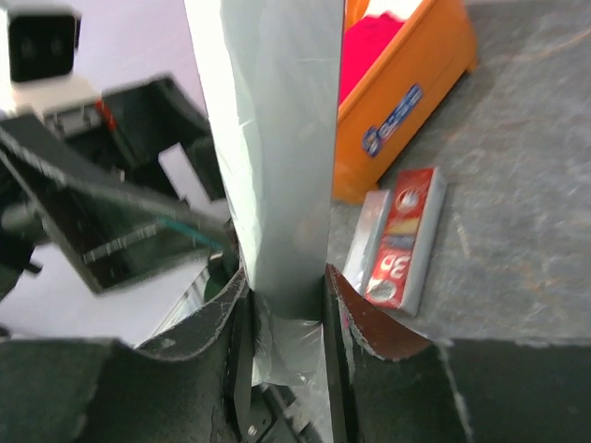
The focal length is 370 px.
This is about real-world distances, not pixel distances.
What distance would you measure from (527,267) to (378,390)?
0.419 meters

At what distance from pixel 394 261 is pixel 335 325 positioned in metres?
0.393

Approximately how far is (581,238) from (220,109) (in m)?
0.427

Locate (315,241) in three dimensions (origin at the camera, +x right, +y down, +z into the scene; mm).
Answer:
(6, 6, 110)

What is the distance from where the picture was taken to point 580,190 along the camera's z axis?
394 mm

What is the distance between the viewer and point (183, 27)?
62.6 centimetres

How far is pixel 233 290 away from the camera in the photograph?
11.1 cm

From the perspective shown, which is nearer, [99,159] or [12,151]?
[12,151]

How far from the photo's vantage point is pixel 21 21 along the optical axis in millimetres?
189

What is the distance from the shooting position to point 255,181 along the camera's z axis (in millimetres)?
93

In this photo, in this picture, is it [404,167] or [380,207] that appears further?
[404,167]

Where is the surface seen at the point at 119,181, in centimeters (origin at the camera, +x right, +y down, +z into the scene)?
(-8.7, -2.0, 18.0)

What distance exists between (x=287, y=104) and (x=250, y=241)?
42mm

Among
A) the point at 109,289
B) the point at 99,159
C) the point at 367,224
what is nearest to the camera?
the point at 109,289

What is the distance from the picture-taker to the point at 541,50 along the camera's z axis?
51.3 cm

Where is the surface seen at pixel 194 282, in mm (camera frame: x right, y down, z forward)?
(-233, 141, 838)

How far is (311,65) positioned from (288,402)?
20.93 inches

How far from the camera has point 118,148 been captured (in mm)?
238

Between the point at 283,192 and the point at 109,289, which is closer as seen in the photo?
the point at 283,192

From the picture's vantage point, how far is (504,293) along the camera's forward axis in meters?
0.395

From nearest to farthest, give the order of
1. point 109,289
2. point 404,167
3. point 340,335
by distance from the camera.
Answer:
point 340,335 < point 109,289 < point 404,167

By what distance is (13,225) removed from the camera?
25.0cm

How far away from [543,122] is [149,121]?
46.9cm
